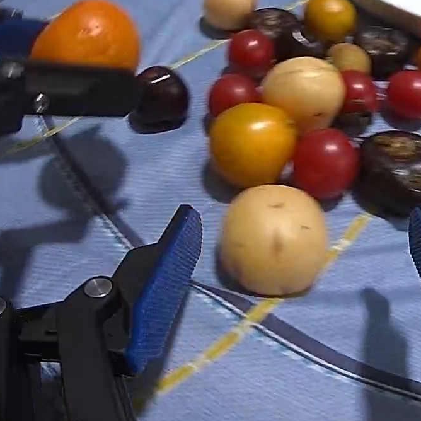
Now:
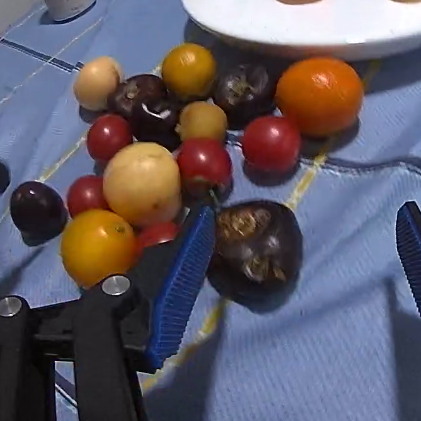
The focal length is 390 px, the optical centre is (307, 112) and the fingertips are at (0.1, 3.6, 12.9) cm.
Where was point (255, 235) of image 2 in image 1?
[413, 157]
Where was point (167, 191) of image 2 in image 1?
[333, 104]
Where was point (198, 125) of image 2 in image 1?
[350, 62]
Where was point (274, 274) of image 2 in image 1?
out of view
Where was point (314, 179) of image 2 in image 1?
out of view
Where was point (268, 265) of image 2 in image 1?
out of view
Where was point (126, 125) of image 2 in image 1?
[272, 45]
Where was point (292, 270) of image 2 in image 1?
out of view
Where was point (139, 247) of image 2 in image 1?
[305, 144]
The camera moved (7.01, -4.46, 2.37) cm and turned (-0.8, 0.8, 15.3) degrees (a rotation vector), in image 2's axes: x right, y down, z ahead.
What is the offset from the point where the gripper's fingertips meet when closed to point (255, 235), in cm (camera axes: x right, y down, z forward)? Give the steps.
In image 1: (413, 157)
Lens distortion: small
With the camera's turn undone = (413, 157) rotated by (0.8, -0.8, -15.3) degrees = (414, 123)
Parallax in x = 414 - 255 = 159 px
Pixels from centre = 414 - 307 = 107 px
Depth = (focal length × move right - pixels from centre × move ahead) / parallax = (390 × 7.01 - 107 × 2.37) / 159 = (2733.9 - 253.59) / 159 = 2480.31 / 159 = 15.6 cm
Right of the camera ≈ -2.2 cm
Down from the camera ≈ 5.1 cm
From the fingertips = (right, down, depth) - fingertips = (-2.2, 5.1, 15.6) - (0.1, 3.6, 12.9) = (-2.3, 1.5, 2.7) cm
Between the fingers? no
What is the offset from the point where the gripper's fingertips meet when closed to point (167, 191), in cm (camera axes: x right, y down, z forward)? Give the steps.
In image 1: (333, 104)
Lens distortion: noticeable, but triangulation still works here
With the camera's turn undone = (333, 104) rotated by (0.8, -0.8, -15.3) degrees = (324, 93)
Parallax in x = 324 - 167 = 157 px
Pixels from centre = 324 - 307 = 17 px
Depth = (focal length × move right - pixels from centre × move ahead) / parallax = (390 × 7.01 - 17 × 2.37) / 157 = (2733.9 - 40.29) / 157 = 2693.61 / 157 = 17.2 cm
Right of the camera ≈ -6.5 cm
Down from the camera ≈ 3.7 cm
From the fingertips = (right, down, depth) - fingertips = (-6.5, 3.7, 17.2) - (0.1, 3.6, 12.9) = (-6.6, 0.1, 4.3) cm
Between the fingers? no
